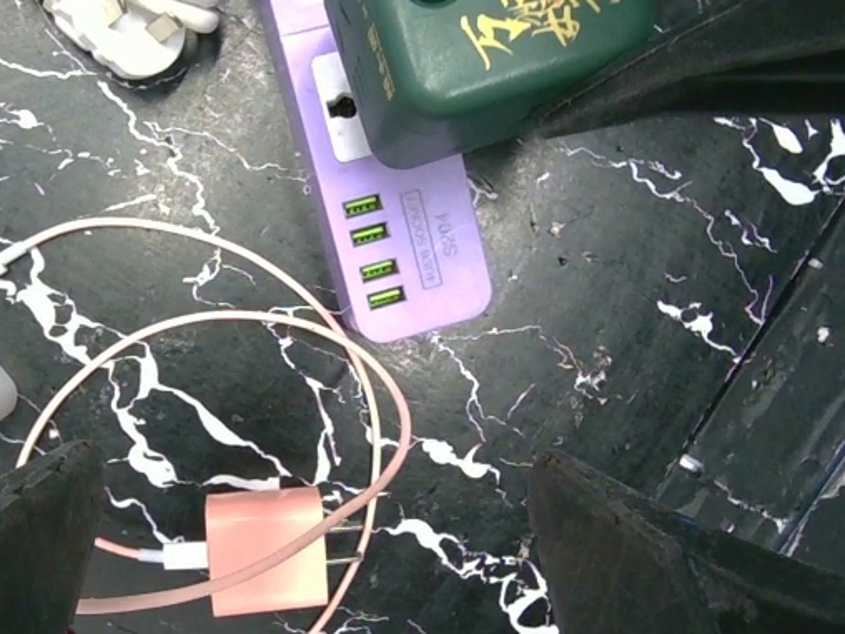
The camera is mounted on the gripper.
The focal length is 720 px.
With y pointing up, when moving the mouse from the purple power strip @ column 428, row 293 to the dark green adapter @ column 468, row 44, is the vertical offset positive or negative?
positive

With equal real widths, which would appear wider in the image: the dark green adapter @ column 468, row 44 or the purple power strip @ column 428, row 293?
the dark green adapter

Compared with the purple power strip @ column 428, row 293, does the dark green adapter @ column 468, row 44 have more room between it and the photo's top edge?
no

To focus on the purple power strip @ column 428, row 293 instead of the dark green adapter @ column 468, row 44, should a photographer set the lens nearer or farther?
farther

